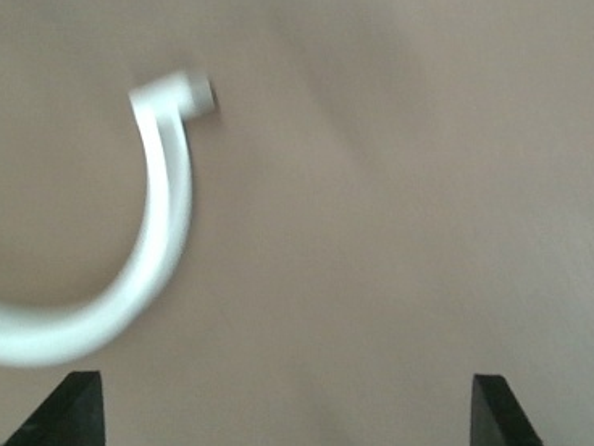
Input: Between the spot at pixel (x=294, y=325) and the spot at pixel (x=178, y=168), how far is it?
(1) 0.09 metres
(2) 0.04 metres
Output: (1) 0.09 metres
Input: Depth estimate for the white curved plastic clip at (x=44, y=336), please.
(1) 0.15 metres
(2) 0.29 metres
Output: (2) 0.29 metres
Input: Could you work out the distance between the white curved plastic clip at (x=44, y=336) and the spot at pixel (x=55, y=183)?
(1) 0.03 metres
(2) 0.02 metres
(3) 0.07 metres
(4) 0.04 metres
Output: (3) 0.07 metres
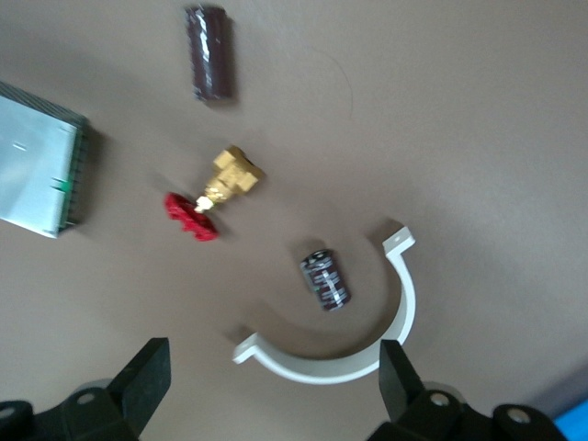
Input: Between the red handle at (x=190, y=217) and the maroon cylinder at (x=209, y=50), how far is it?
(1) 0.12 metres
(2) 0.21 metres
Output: (1) 0.12 metres
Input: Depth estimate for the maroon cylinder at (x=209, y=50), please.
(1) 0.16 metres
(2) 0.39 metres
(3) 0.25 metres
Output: (3) 0.25 metres
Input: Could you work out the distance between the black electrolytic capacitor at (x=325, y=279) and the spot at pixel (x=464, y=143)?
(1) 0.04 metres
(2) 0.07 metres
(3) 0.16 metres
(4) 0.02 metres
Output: (3) 0.16 metres
